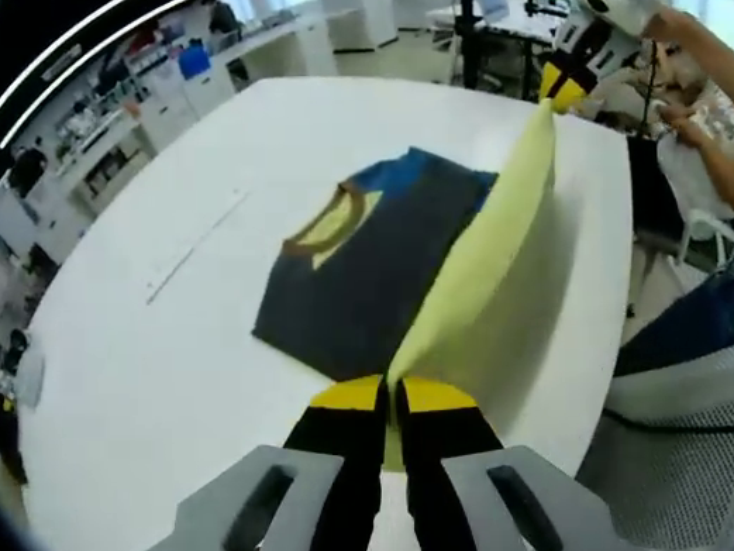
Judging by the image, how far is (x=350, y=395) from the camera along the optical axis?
0.335 feet

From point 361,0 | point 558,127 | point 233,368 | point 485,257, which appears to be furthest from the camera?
point 361,0

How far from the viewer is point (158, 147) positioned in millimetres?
1631

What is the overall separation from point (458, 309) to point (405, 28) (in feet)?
16.39

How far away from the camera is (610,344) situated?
224 mm

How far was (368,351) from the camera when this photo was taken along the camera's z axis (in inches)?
11.23

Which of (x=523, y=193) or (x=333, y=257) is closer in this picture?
(x=523, y=193)

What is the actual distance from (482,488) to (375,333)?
0.25 metres

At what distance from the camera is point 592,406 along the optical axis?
0.20 m

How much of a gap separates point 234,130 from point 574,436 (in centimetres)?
88.6

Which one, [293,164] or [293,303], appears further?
[293,164]

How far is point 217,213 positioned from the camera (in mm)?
466

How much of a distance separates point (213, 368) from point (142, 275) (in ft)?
0.89

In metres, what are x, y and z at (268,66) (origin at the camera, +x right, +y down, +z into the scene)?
(-1.120, -2.199, 2.518)

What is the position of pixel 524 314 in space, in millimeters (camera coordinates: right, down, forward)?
(157, 42, 269)

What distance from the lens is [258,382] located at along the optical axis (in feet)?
0.95

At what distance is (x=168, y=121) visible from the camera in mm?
1599

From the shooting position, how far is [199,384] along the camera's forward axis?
29.9cm

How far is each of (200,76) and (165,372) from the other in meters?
2.29

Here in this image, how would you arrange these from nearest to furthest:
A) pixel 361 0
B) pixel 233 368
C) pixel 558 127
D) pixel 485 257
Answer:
pixel 485 257 < pixel 233 368 < pixel 558 127 < pixel 361 0

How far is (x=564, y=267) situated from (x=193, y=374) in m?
0.45

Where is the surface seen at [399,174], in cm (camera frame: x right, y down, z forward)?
(4.6, -14.7, 41.5)
